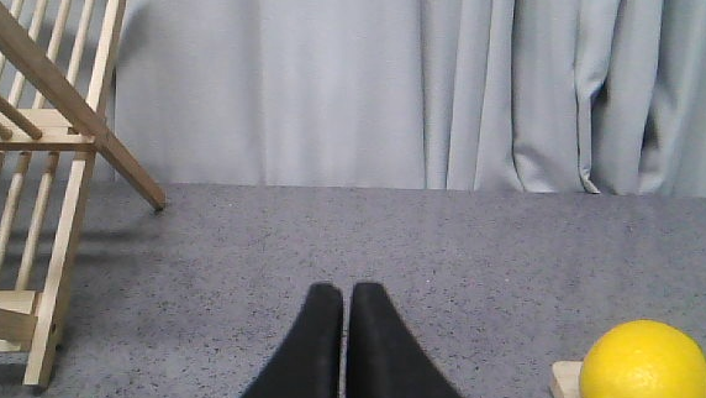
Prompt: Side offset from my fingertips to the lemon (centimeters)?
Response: right 16.5 cm

